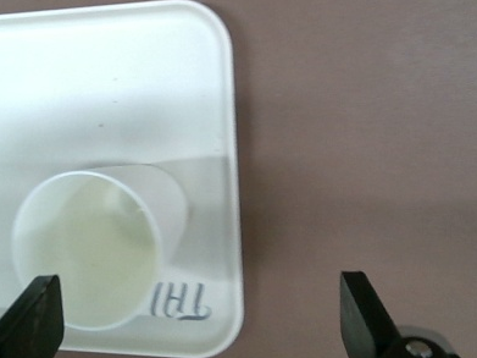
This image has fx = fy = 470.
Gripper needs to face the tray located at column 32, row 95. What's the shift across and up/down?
Left by 0.121 m, up by 0.051 m.
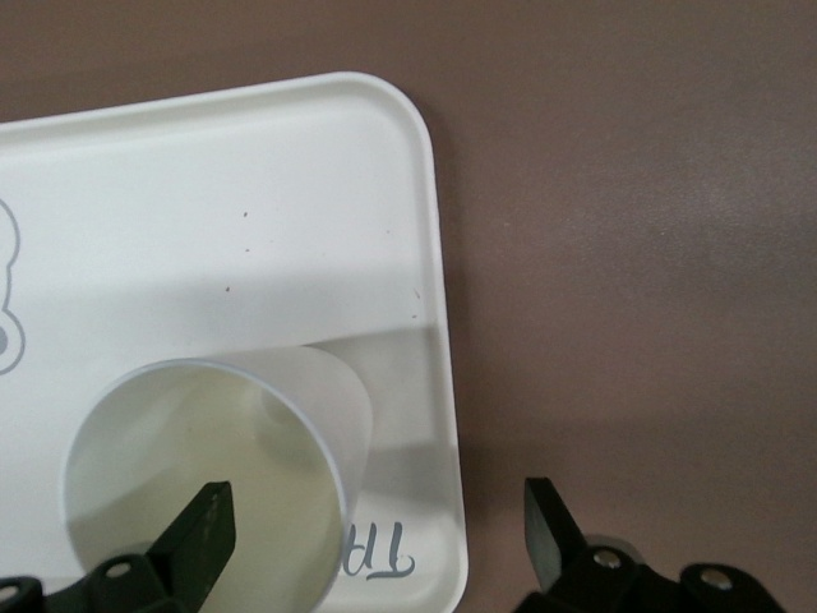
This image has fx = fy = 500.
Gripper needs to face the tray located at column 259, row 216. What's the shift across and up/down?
Left by 0.050 m, up by 0.092 m.
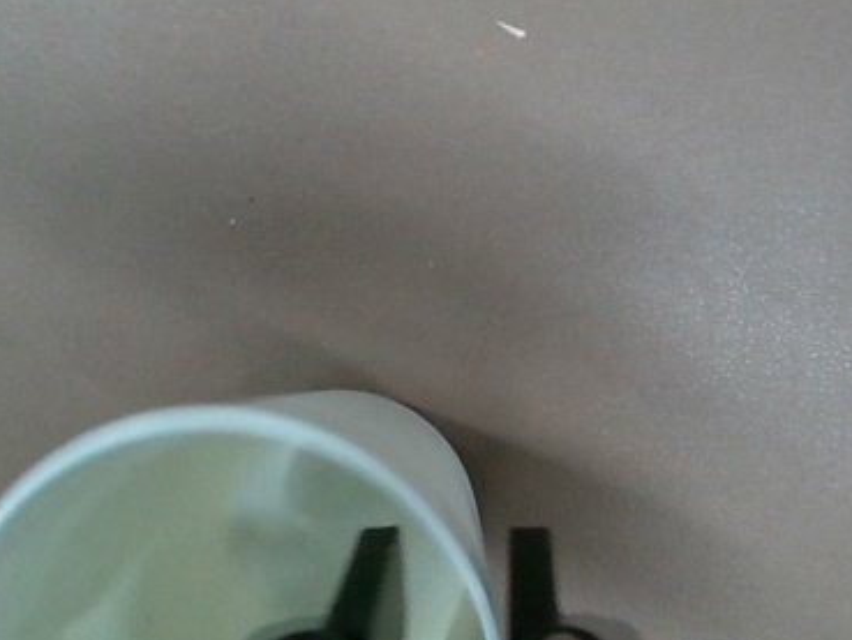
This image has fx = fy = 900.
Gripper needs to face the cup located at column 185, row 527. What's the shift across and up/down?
Left by 0.052 m, up by 0.006 m.
